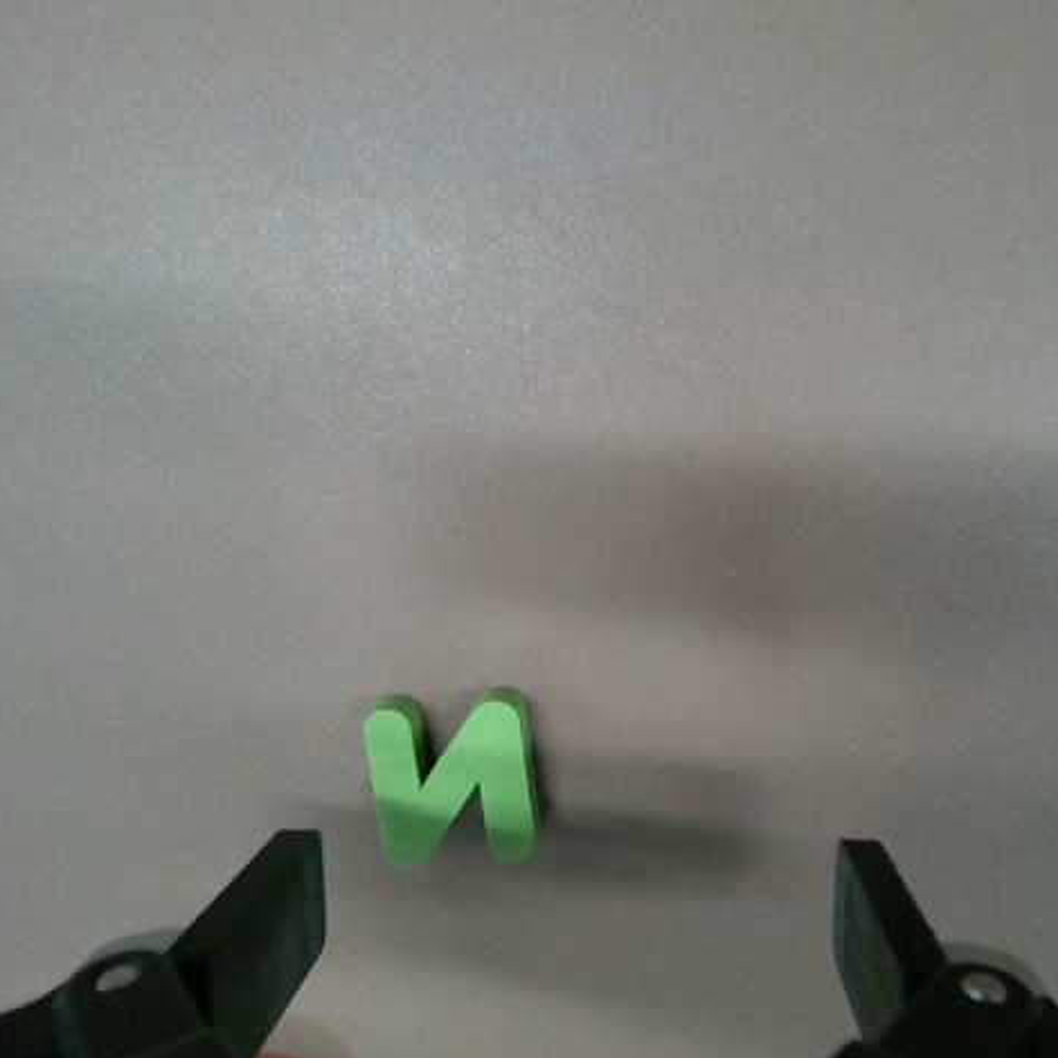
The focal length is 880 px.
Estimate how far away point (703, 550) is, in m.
0.162
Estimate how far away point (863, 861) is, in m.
0.138
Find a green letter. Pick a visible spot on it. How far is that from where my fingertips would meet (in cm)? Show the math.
Where the fingertips would meet: pixel (580, 880), depth ≈ 16.4 cm
Green letter: pixel (485, 759), depth ≈ 16.3 cm
Forward = object depth - fingertip depth = 16.3 - 16.4 = -0.1 cm
Right of the fingertips ≈ -1.8 cm
Down from the fingertips ≈ -2.3 cm
Total distance = √(forward² + right² + down²) = √((-0.1)² + (-1.8)² + (-2.3)²) = 2.9 cm
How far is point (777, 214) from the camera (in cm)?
15.1
